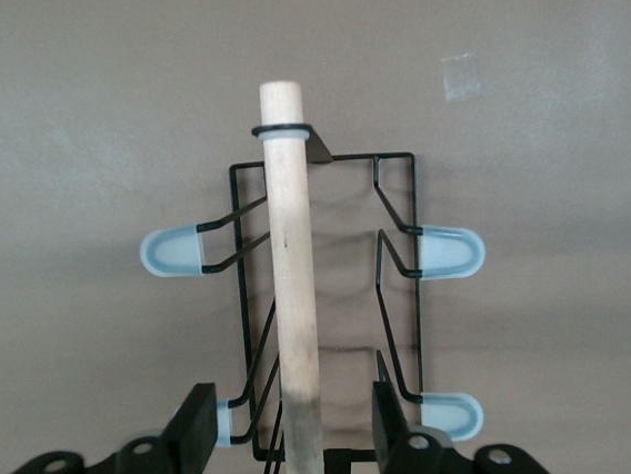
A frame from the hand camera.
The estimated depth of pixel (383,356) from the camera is 12.8 in.
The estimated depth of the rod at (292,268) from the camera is 5.5 in.
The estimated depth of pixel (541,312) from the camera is 12.1 in.
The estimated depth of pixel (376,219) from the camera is 12.3 in.
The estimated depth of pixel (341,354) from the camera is 12.9 in.
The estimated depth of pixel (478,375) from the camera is 12.5 in.
